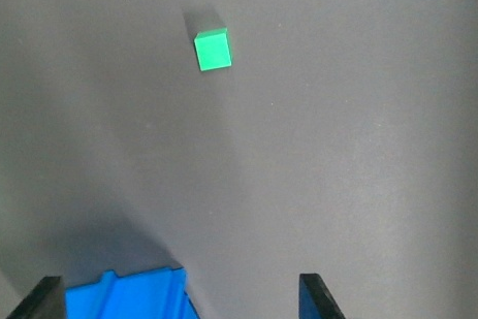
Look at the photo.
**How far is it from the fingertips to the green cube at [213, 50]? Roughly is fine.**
That's about 33cm.

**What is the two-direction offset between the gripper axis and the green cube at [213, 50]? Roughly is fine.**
It's 1cm right and 15cm up.

